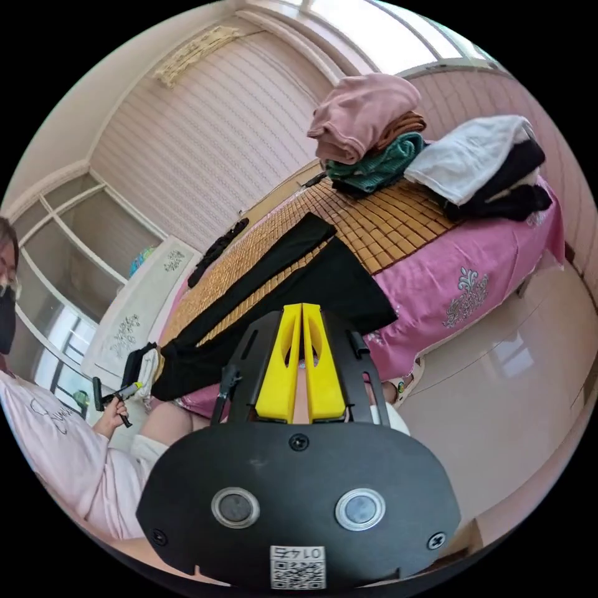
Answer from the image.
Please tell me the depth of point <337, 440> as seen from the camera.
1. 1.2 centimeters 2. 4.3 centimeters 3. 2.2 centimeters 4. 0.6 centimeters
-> 2.
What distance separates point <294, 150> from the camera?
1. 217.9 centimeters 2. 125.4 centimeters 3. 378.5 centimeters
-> 2.
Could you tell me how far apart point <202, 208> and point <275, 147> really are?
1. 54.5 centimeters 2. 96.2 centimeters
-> 2.
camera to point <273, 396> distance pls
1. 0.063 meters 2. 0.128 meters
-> 1.
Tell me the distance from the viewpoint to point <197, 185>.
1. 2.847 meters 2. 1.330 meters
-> 2.
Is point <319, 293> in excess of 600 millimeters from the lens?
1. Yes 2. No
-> 2.
